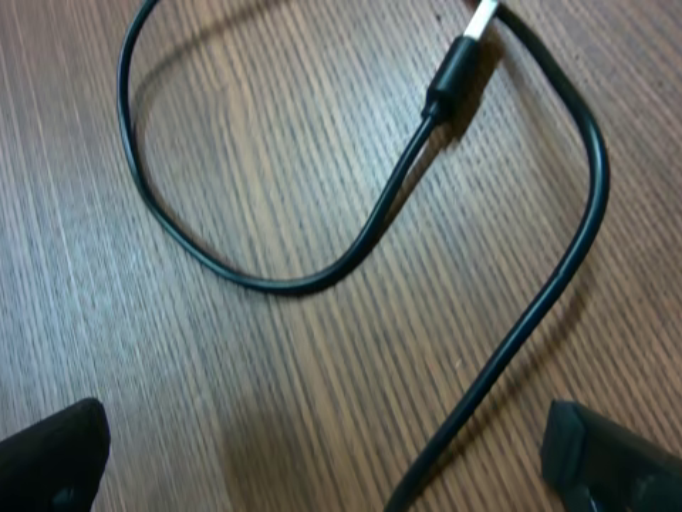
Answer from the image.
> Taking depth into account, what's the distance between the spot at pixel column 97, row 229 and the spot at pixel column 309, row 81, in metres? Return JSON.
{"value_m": 0.078}
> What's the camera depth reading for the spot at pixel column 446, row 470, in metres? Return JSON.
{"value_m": 0.103}
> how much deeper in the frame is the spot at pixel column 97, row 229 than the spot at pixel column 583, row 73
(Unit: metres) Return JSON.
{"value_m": 0.020}
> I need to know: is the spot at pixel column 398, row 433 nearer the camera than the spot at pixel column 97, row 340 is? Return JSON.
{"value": true}
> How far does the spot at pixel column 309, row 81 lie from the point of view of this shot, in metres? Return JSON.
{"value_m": 0.136}
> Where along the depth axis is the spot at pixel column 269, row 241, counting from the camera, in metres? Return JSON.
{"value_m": 0.126}
